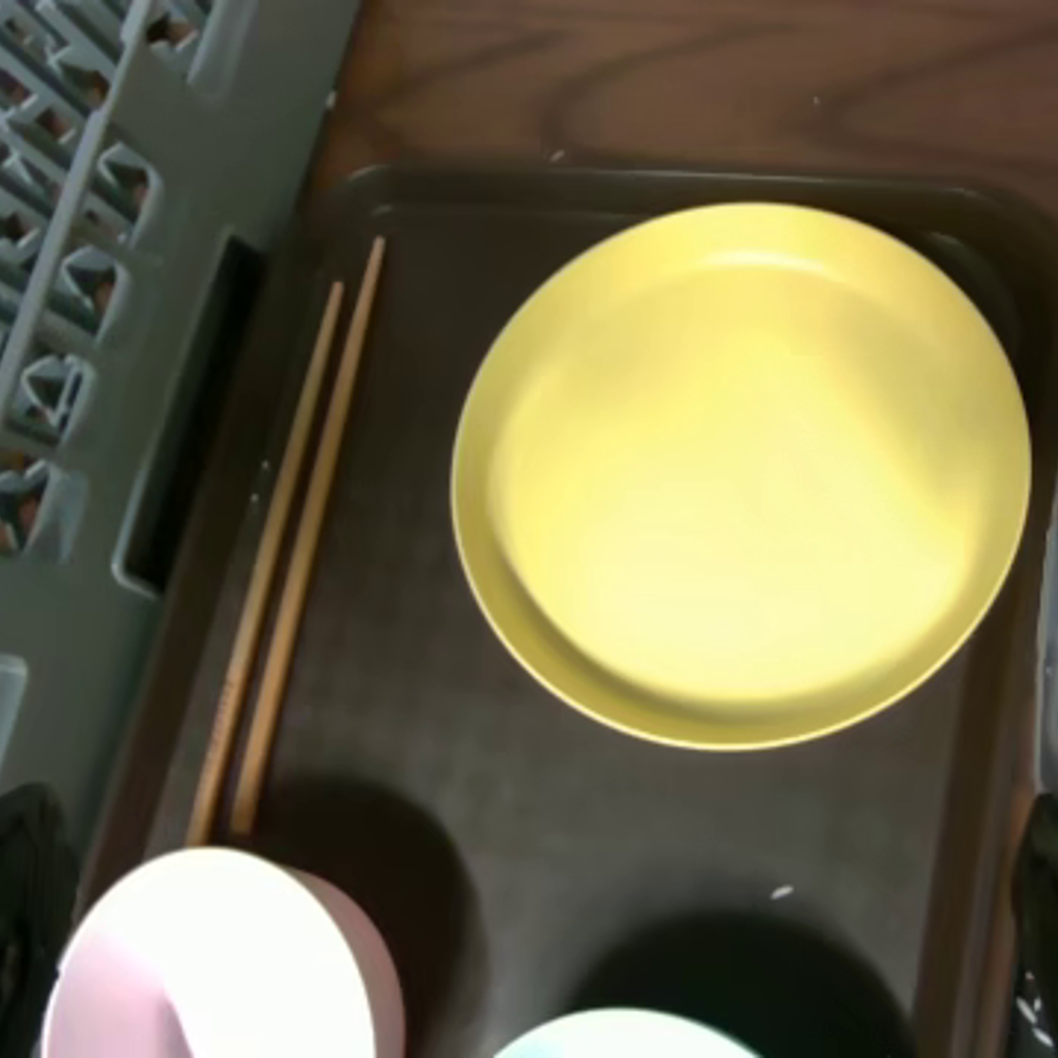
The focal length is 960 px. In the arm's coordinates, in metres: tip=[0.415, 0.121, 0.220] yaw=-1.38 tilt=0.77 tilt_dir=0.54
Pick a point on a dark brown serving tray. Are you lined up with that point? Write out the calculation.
Dark brown serving tray: at (583, 868)
Where the gripper would land if lowered straight down: (756, 827)
Offset right in the image ≈ -0.056 m
Offset up in the image ≈ -0.014 m
Image right, in the arm's axes = (cos(yaw), sin(yaw)) = (cos(-1.38), sin(-1.38)) = (0.190, -0.982)
Image up, in the arm's axes = (-sin(yaw), cos(yaw)) = (0.982, 0.190)
Move = offset right · image right + offset up · image up = -0.056 · (0.190, -0.982) + (-0.014) · (0.982, 0.190) = (-0.024, 0.052) m
Target = tip + move = (0.415, 0.121) + (-0.024, 0.052) = (0.391, 0.173) m
Distance to move = √((-0.024)² + 0.052²) = 0.057 m
Lined up (within 0.02 m)? 0.057 ≥ 0.02, so no
